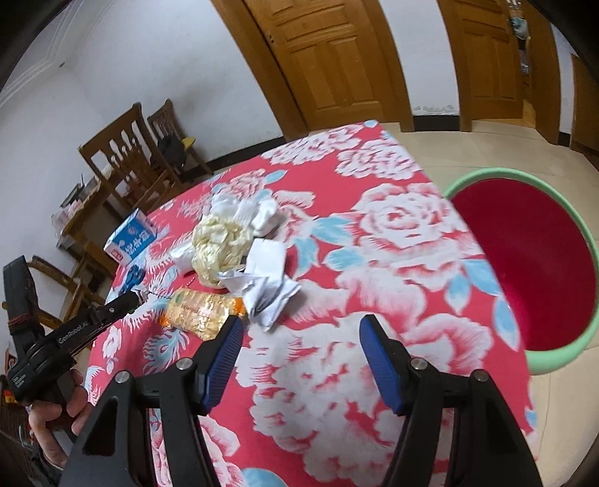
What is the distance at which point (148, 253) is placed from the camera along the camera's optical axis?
1.160ft

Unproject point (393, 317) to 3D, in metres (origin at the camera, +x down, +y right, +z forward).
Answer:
(0.038, 0.062, 0.141)

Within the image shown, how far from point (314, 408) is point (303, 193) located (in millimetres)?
226

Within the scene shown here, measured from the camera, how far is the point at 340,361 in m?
0.14

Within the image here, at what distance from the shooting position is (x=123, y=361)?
0.711 feet

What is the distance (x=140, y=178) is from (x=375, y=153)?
44.17 inches

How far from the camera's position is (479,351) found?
0.10 m

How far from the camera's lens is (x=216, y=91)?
135.9 cm

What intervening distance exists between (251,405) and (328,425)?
0.06 metres

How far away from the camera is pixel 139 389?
0.197ft

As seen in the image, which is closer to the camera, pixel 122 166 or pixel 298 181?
pixel 298 181

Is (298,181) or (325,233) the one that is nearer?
(325,233)

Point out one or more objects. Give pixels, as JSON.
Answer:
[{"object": "pale floor", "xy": [487, 139]}]

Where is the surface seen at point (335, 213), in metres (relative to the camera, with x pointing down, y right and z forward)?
(-0.047, 0.035, 0.224)

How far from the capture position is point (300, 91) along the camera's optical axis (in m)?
1.50

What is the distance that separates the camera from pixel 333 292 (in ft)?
0.56

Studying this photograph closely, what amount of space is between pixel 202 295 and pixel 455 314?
0.672ft
